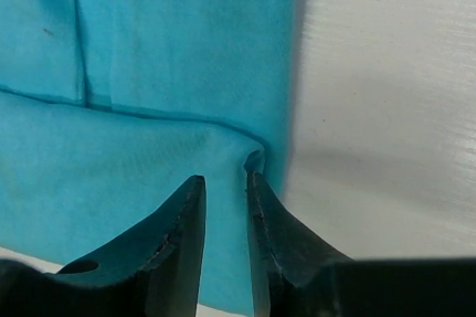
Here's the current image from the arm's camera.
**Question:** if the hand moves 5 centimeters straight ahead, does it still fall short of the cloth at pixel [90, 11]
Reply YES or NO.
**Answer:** YES

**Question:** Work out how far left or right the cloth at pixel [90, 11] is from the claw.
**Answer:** 6 centimeters left

